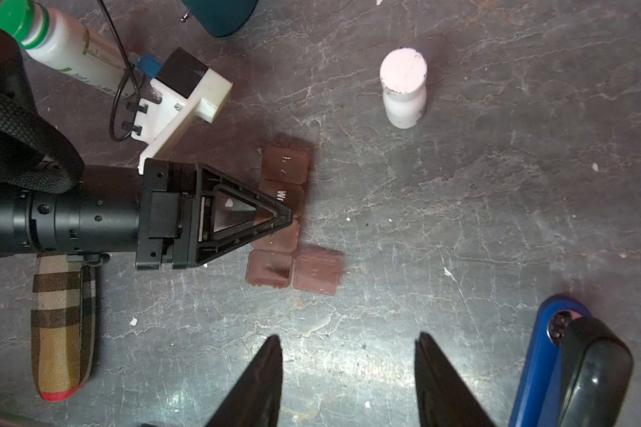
Which side of the green cap near (16, 9) do I put my fingers on to slide it farther from the gripper, left or right, in the camera view? right
In the camera view, does sliding the round white lid away from the small white bottle near (54, 38) mean moving it right or left? right
To place a cup beside the green cap near (16, 9) on the side away from the round white lid, should it go right or left of the green cap near (16, 9) in the image? left
Which side of the frame should the arm head for if it wants to avoid the small white bottle near (54, 38): left or right? right
